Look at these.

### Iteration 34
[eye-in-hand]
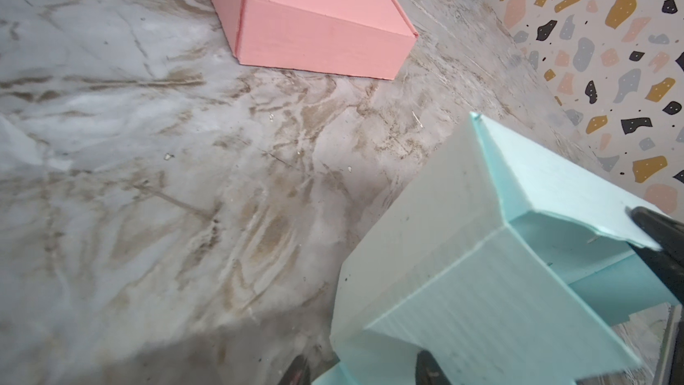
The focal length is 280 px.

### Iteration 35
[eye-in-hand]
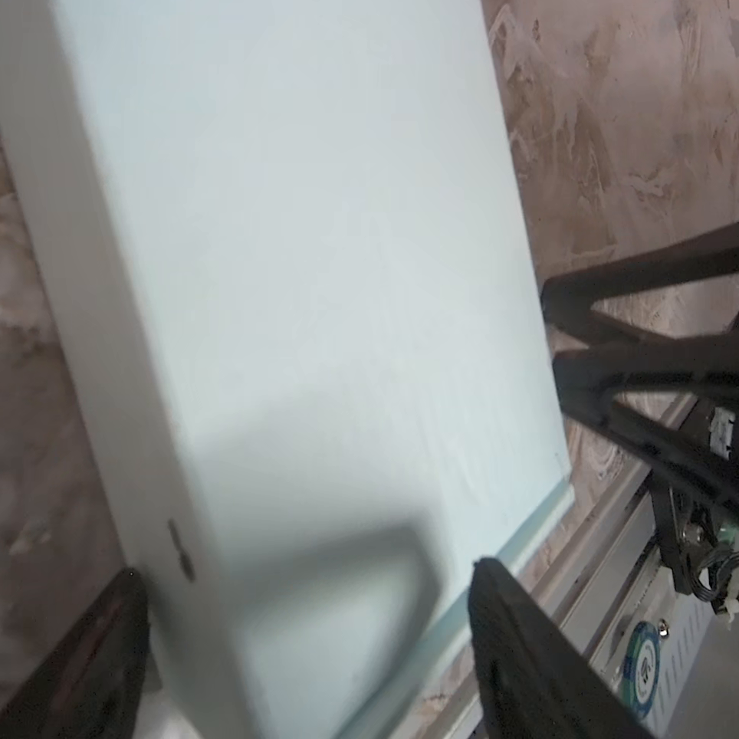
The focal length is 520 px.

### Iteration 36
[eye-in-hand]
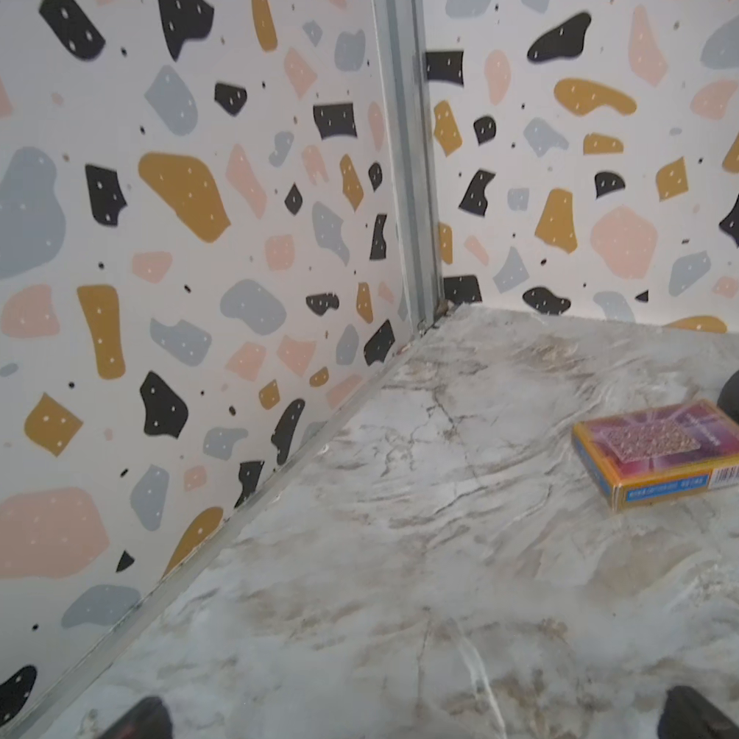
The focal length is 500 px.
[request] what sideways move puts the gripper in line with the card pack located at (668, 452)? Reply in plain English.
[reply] The left-right offset of the card pack located at (668, 452) with respect to the end effector is 149 mm to the right.
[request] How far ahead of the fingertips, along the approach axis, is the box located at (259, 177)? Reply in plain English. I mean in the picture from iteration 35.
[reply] The approach-axis offset between the TCP and the box located at (259, 177) is 21 mm.
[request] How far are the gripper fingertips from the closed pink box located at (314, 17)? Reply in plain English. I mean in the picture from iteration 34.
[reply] The gap between the jaw tips and the closed pink box located at (314, 17) is about 193 mm.
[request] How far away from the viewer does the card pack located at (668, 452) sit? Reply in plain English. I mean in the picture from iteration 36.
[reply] The estimated depth of the card pack located at (668, 452) from the camera is 284 mm.
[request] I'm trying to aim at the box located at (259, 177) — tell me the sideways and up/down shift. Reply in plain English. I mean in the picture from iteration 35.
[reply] Getting the TCP in line with the box located at (259, 177) takes 7 mm to the left and 67 mm up.
